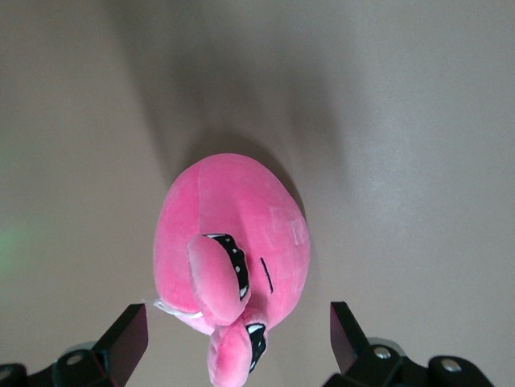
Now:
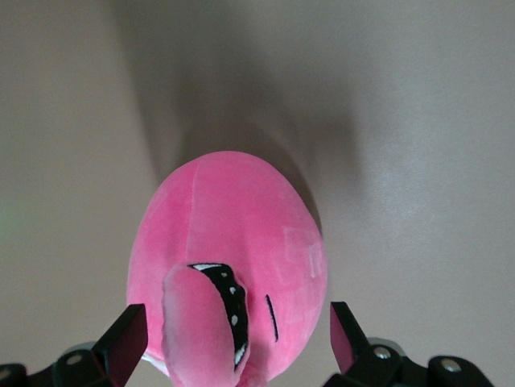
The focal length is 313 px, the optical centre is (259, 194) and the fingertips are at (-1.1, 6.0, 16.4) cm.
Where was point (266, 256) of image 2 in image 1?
[258, 229]
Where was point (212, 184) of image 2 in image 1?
[212, 179]
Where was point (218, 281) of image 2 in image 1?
[224, 244]
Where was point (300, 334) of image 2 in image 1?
[290, 287]
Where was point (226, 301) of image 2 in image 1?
[231, 256]
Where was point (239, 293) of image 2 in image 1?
[239, 253]
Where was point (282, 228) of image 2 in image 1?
[268, 208]
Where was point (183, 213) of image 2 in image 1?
[193, 203]
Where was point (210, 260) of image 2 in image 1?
[217, 232]
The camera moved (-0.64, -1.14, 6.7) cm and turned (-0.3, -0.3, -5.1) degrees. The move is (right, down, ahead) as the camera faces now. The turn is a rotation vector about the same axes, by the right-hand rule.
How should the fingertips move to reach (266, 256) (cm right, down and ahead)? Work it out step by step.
Same point in image 1: (258, 229)
Lens distortion: small
With the camera's turn undone = (258, 229) rotated by (0.3, 0.3, 5.1) degrees = (257, 227)
Parallax in y = 227 - 256 = -29 px
Pixels from centre = 227 - 194 = 33 px
Depth = (focal length * move down - pixels from centre * move ahead) / parallax = (313 * (-1.14) - 33 * 6.7) / (-29) = (-356.82 - 221.1) / (-29) = -577.92 / (-29) = 19.9 cm
Right of the camera = (x - centre x) * depth / focal length = (266 - 259) * 19.9 / 313 = 0.4 cm
Down from the camera = (y - centre y) * depth / focal length = (256 - 194) * 19.9 / 313 = 3.9 cm
From the fingertips = (right, down, depth) - fingertips = (0.4, 3.9, 19.9) - (-1.1, 6.0, 16.4) = (1.5, -2.1, 3.5) cm
Would closing now pinch that exact spot? no
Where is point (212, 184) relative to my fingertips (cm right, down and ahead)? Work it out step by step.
Same point in image 1: (212, 179)
Lens distortion: small, but the point shifts too little to triangulate reliably
Estimated depth ~ 21.5 cm
Right of the camera = (x - centre x) * depth / focal length = (212 - 259) * 21.5 / 313 = -3.2 cm
Down from the camera = (y - centre y) * depth / focal length = (184 - 194) * 21.5 / 313 = -0.7 cm
From the fingertips = (right, down, depth) - fingertips = (-3.2, -0.7, 21.5) - (-1.1, 6.0, 16.4) = (-2.1, -6.7, 5.1) cm
Would closing now pinch that exact spot? no
